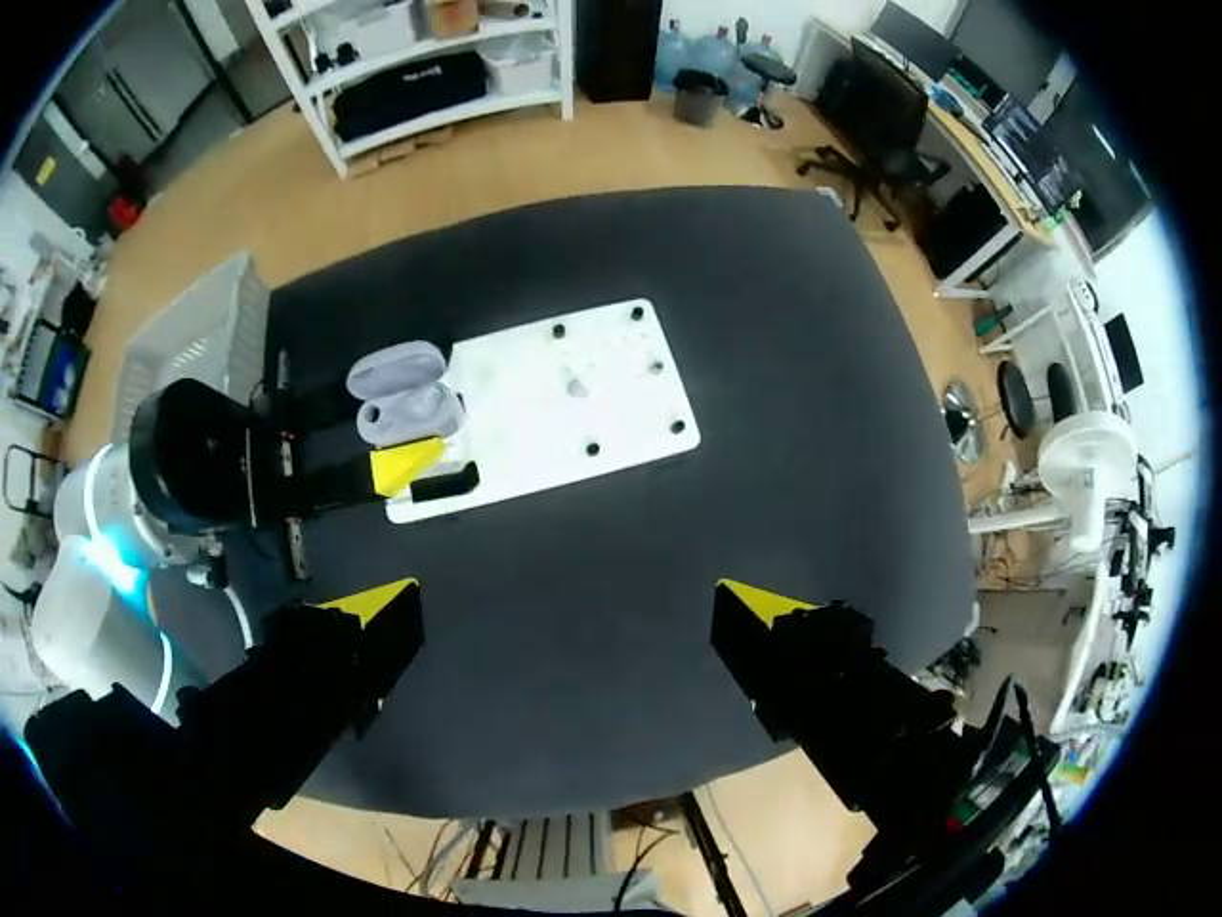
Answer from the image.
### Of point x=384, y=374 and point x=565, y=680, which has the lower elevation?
Point x=565, y=680.

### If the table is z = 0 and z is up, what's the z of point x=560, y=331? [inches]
0.6 inches.

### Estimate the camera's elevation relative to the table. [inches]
14.1 inches.

